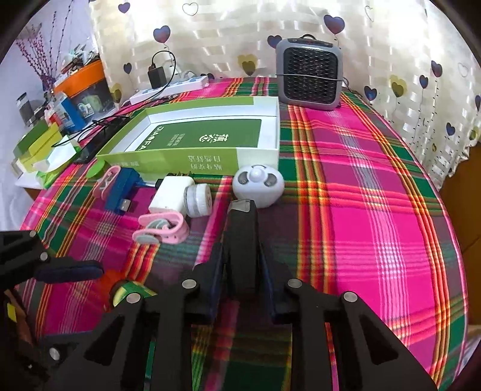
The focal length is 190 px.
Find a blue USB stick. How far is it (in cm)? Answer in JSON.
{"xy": [120, 192], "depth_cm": 16.5}
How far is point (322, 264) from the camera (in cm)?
12.1
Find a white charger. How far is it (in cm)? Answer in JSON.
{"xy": [170, 195], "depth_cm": 15.3}
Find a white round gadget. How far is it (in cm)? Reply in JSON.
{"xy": [258, 185], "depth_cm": 15.2}
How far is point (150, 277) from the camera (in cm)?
12.6
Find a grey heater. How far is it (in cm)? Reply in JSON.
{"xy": [310, 78], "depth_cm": 24.2}
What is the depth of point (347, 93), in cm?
37.7
